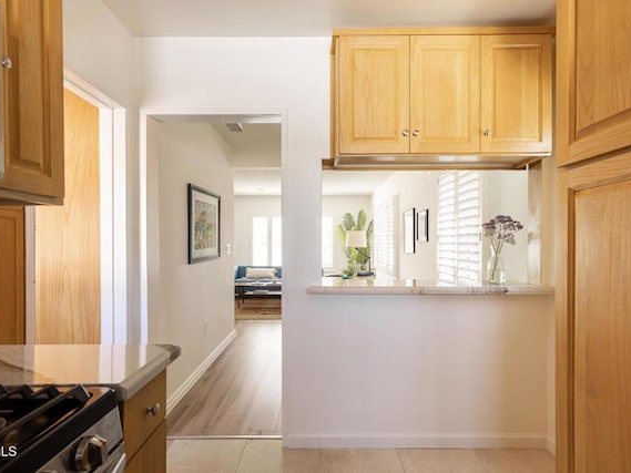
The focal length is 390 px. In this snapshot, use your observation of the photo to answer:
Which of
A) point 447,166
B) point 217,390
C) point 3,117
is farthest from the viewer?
point 217,390

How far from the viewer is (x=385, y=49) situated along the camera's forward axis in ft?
6.99

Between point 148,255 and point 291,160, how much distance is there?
1.06m

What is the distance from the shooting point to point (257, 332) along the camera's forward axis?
18.0 feet

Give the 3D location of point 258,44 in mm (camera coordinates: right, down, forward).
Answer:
(-343, -1167, 2381)

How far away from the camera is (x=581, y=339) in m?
1.07

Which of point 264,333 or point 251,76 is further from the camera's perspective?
point 264,333

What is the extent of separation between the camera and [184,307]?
328 cm

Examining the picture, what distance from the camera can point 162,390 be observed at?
1.29 m

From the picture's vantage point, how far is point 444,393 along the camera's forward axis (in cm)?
234

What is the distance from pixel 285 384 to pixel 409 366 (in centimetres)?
76

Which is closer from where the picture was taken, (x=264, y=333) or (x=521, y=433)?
(x=521, y=433)

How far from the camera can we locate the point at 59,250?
92.4 inches

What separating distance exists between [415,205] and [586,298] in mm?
4144

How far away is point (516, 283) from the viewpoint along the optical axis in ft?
8.07

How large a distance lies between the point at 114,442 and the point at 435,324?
1.86 meters

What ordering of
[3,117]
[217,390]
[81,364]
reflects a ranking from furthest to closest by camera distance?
[217,390] > [81,364] > [3,117]

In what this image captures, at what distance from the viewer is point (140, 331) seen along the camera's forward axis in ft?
7.82

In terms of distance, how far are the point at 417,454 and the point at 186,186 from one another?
8.76 feet

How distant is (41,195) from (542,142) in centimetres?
228

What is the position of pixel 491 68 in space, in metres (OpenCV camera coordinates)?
(0.97, -0.92, 2.11)

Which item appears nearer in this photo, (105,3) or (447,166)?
(105,3)

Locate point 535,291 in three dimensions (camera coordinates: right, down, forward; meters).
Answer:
(1.28, 0.32, 2.25)
